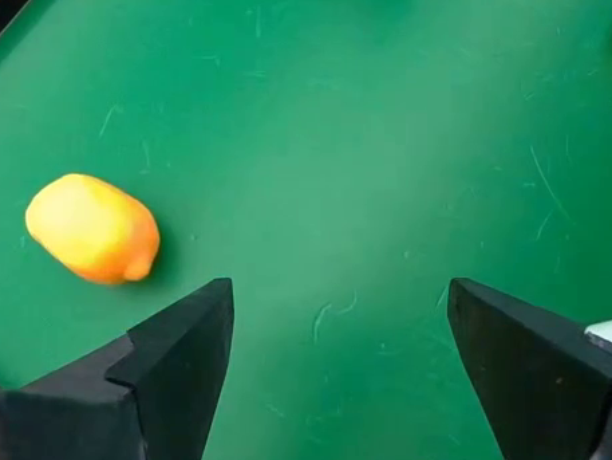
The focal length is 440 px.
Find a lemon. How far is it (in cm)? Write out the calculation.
Pixel: (93, 228)
Edge pixels: (36, 193), (153, 265)
Size in the image = sqrt((153 - 36)**2 + (265 - 193)**2) = 137 px
True size ~ 7.1 cm
Depth = focal length * true size / size in the image = 440 * 7.1 / 137 = 22.8 cm
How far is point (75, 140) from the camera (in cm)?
27.8
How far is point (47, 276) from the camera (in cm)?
25.9
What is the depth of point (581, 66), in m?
0.274
